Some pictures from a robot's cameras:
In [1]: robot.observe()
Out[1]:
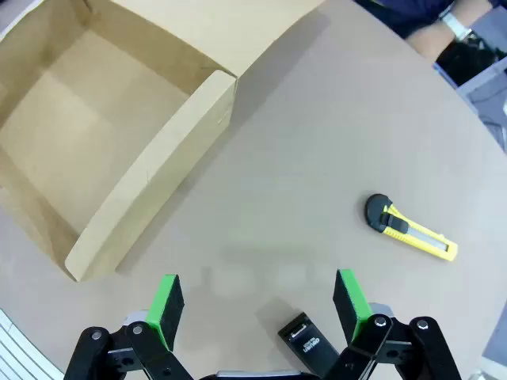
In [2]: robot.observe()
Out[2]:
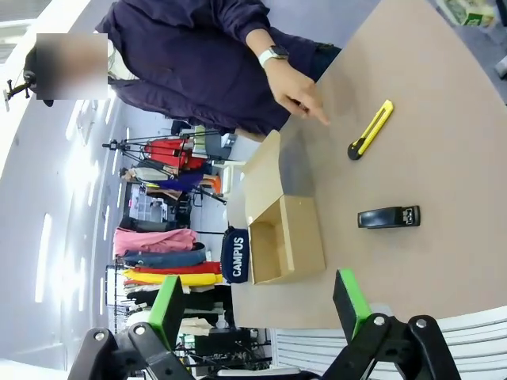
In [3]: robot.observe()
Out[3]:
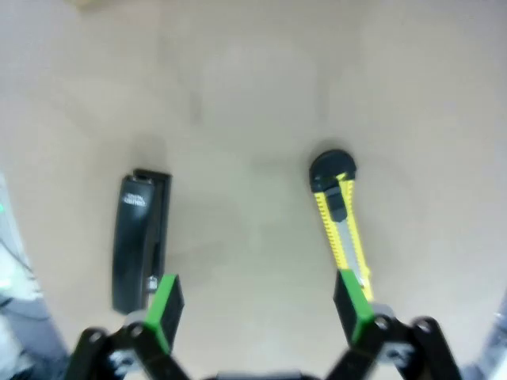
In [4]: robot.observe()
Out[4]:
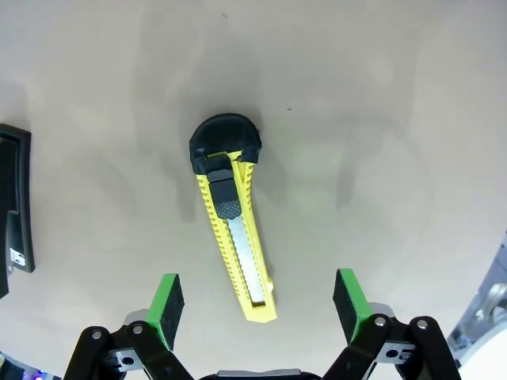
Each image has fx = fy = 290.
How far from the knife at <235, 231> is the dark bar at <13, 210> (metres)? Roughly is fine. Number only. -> 0.16
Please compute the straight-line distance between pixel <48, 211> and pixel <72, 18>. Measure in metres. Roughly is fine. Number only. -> 0.13
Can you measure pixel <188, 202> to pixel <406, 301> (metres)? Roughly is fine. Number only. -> 0.20
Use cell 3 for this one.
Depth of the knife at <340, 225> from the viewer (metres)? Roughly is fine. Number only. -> 0.23
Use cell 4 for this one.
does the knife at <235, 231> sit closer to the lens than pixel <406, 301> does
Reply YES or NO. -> YES
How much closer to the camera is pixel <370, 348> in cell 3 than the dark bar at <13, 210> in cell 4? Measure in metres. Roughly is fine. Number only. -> 0.07
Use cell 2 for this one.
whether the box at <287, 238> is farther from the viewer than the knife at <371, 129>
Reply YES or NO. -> YES
